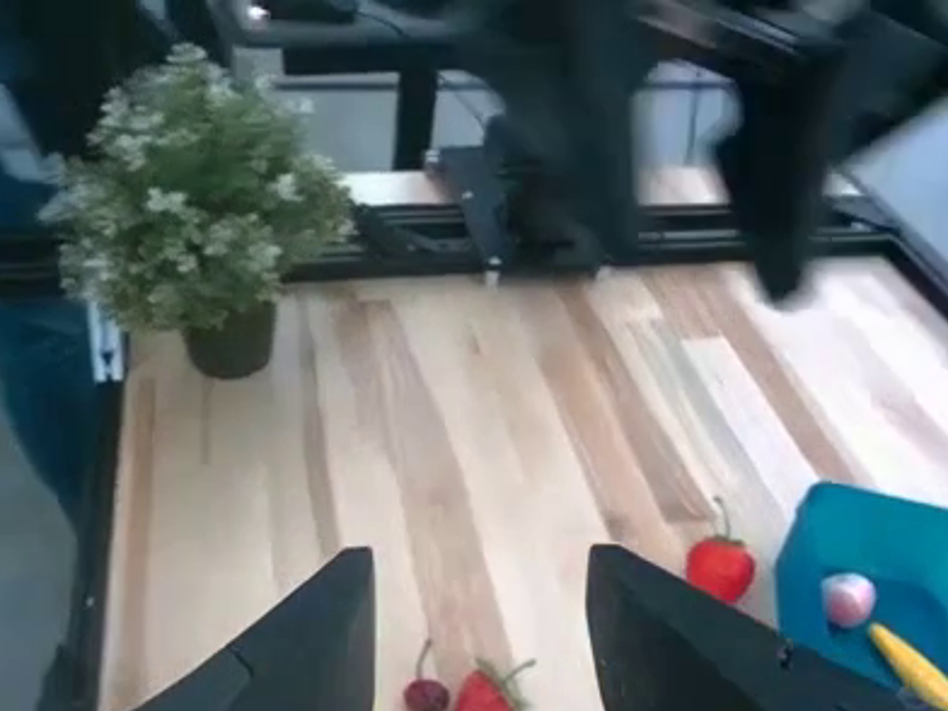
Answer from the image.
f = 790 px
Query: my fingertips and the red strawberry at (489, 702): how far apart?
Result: 33.4 centimeters in a straight line.
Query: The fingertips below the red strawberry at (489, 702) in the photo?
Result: No.
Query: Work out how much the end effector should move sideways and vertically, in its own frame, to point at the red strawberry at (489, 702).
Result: It's 3.2 centimeters to the right and 22.3 centimeters down in the gripper's frame.
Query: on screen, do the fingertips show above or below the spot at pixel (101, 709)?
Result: In the 2D image, the fingertips are above the spot at pixel (101, 709).
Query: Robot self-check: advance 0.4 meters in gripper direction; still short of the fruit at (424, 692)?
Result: no
